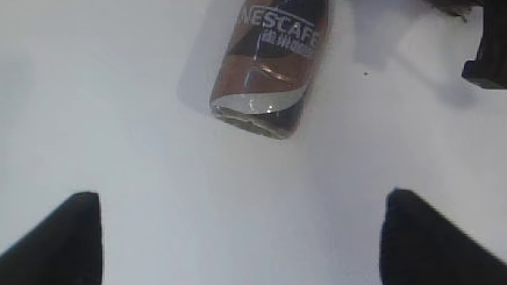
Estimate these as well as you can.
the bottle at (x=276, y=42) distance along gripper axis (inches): 9
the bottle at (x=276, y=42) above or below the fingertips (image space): above
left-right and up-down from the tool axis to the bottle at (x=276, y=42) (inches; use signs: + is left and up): -1, -1
